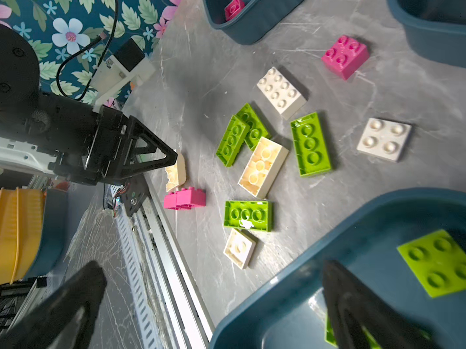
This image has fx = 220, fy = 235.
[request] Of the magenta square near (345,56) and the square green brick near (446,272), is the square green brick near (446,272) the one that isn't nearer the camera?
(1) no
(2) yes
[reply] 1
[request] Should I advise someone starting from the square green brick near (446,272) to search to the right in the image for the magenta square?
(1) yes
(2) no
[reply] 2
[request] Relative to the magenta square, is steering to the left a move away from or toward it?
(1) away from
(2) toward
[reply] 1
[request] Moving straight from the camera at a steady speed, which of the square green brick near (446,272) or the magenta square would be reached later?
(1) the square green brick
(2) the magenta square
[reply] 2
